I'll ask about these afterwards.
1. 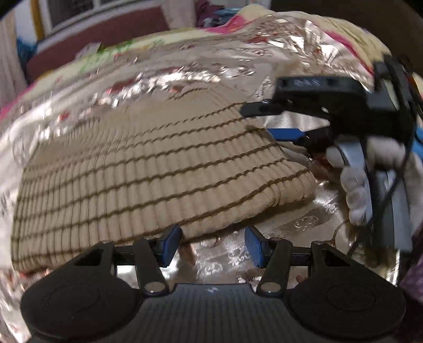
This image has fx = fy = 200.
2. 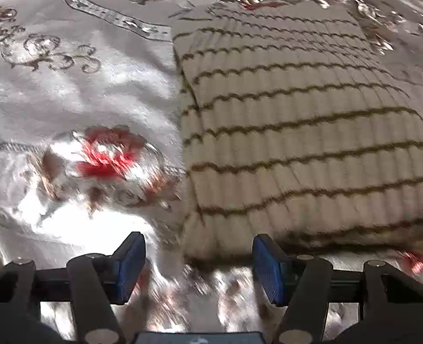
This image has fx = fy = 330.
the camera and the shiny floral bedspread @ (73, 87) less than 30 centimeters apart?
yes
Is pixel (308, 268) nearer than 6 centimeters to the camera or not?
no
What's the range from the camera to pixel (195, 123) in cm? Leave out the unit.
21.7
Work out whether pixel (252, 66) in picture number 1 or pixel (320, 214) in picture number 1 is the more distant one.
pixel (252, 66) in picture number 1
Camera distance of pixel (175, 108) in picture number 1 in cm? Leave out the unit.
29.6
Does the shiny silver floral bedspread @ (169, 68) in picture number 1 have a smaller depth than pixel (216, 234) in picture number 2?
no
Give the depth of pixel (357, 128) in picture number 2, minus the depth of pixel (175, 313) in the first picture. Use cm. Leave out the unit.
15.3
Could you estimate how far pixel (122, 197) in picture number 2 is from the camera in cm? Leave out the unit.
19.9
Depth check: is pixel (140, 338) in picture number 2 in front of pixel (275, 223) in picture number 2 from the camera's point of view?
yes
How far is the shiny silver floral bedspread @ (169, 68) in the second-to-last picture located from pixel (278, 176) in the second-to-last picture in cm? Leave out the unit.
42.6
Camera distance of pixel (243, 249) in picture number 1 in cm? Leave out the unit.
15.8
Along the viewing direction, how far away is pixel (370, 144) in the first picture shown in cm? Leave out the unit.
12.7
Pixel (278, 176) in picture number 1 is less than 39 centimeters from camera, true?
yes
